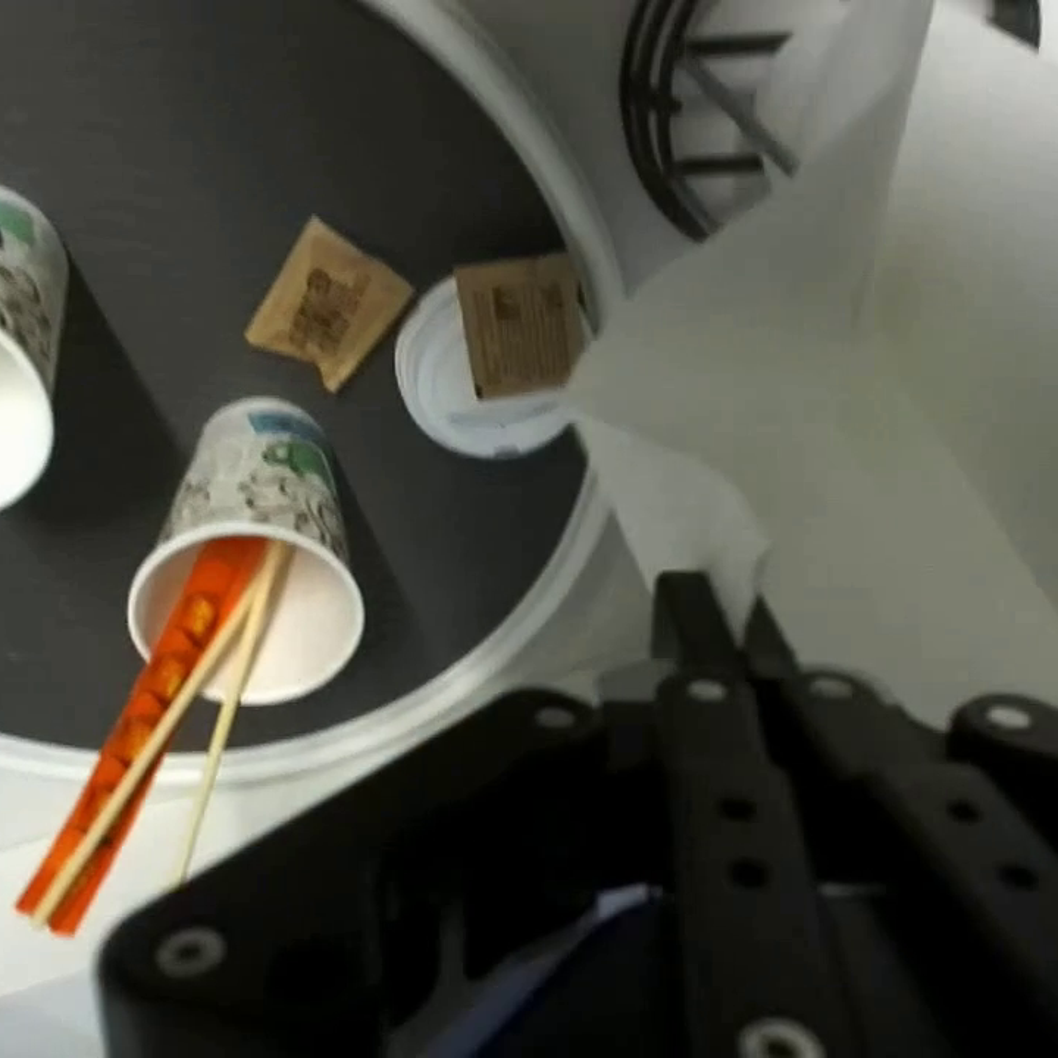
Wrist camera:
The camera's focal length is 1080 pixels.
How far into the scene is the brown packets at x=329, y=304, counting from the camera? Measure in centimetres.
It's 45.8 cm away.
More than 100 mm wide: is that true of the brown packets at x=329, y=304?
no
